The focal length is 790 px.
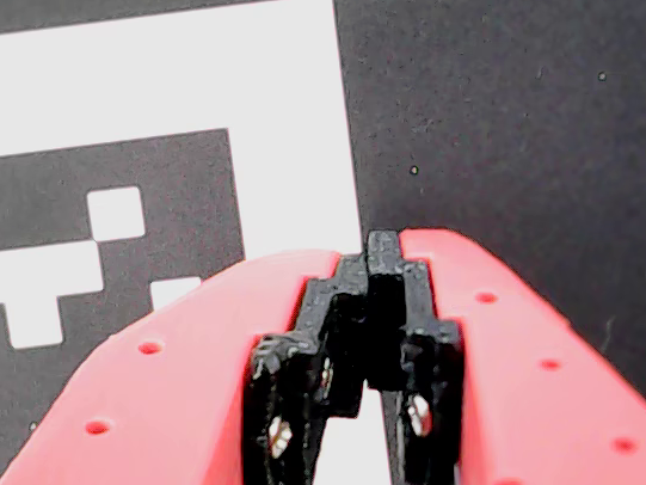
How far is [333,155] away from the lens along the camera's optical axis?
0.082 metres

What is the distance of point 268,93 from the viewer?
82mm

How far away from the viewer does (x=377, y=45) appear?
0.263 ft

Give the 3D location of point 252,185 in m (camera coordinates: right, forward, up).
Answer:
(-0.007, 0.082, 0.006)

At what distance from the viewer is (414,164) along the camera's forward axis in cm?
8.1

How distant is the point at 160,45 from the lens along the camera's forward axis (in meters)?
0.082

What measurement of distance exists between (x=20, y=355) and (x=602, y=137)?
67 millimetres

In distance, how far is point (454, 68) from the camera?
3.14 inches

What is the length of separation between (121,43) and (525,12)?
4.2cm

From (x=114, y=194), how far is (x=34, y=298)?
0.048 ft

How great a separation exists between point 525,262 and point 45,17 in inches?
2.25

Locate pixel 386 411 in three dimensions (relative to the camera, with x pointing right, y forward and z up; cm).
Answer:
(0.7, 8.3, -1.8)

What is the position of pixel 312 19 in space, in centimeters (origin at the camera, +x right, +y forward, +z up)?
(-0.1, 8.1, 2.3)

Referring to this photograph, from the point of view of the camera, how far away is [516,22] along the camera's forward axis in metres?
0.079

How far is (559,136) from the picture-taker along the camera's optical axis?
7.9 centimetres

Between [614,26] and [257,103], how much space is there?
0.038 m

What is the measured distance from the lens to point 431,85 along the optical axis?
8.0 cm
